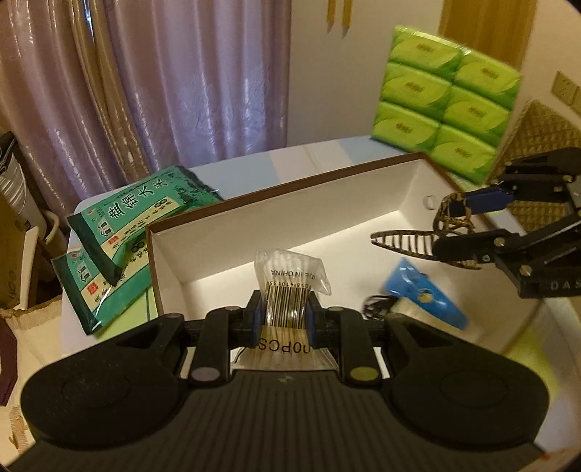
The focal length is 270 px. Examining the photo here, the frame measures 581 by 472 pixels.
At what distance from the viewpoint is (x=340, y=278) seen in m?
0.331

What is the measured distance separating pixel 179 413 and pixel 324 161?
479 millimetres

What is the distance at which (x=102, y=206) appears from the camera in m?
0.331

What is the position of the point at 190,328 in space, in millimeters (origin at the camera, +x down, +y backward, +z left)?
(36, -93, 36)

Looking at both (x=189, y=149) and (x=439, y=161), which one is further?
(x=189, y=149)

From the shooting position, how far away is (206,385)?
2.24 inches

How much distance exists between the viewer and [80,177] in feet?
3.399

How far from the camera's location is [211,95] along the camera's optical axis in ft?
3.680

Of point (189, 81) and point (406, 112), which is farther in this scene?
point (189, 81)

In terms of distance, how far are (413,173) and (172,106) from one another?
117.3 centimetres

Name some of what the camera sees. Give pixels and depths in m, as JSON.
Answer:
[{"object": "white box", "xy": [309, 210], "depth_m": 0.306}, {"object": "blue packet", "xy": [425, 294], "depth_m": 0.284}]

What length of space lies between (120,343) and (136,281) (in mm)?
263

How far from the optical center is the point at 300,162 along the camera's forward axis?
477mm

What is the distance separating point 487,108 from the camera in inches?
14.30

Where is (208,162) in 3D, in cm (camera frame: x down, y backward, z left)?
(-37.9, -141.2, 42.0)

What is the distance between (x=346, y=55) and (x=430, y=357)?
90.4 cm

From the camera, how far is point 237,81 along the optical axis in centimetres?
111.1

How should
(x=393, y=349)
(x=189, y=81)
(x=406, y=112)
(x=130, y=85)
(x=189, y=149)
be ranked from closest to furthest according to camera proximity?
(x=393, y=349) → (x=406, y=112) → (x=130, y=85) → (x=189, y=81) → (x=189, y=149)
